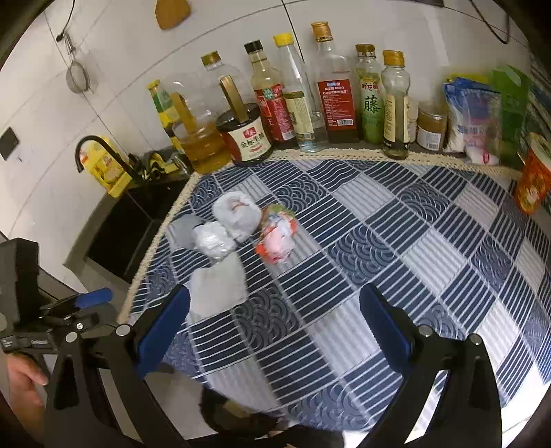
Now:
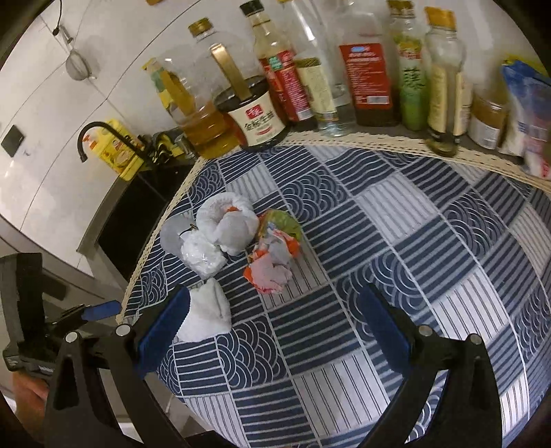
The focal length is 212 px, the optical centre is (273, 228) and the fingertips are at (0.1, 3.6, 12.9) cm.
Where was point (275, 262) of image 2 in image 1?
[283, 234]
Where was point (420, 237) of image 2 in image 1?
[384, 213]
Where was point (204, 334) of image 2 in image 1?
[221, 308]
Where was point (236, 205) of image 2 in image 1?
[243, 201]
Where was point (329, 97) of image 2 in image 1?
[309, 121]
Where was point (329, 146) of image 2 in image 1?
[308, 159]
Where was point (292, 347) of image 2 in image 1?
[302, 301]
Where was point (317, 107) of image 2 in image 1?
[299, 128]
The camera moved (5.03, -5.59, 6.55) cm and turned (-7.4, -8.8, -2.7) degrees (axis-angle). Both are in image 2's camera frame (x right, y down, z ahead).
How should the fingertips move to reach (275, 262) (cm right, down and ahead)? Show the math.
Match in image 1: (283, 234)
Lens distortion: small
With the camera's turn undone = (283, 234) rotated by (7.4, 8.8, 2.7) degrees = (317, 208)
Parallax in y = 208 - 262 = -54 px
Pixels from centre = 208 - 228 = -20 px
Depth = (focal length * move down - pixels from centre * move ahead) / parallax = (212 * (-5.59) - (-20) * 6.55) / (-54) = (-1185.08 - (-131)) / (-54) = -1054.08 / (-54) = 19.5 cm
Right of the camera = (x - centre x) * depth / focal length = (275 - 273) * 19.5 / 212 = 0.2 cm
Down from the camera = (y - centre y) * depth / focal length = (262 - 228) * 19.5 / 212 = 3.1 cm
From the fingertips = (right, down, depth) - fingertips = (0.2, 3.1, 19.5) - (0.1, 3.6, 12.9) = (0.1, -0.5, 6.6) cm
Between the fingers? no
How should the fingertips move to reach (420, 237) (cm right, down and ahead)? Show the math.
Match in image 1: (384, 213)
Lens distortion: too large to triangulate
Estimated depth ≈ 18.0 cm
Right of the camera ≈ 15.3 cm
Down from the camera ≈ 0.9 cm
From the fingertips = (right, down, depth) - fingertips = (15.3, 0.9, 18.0) - (0.1, 3.6, 12.9) = (15.2, -2.7, 5.1) cm
Between the fingers? no
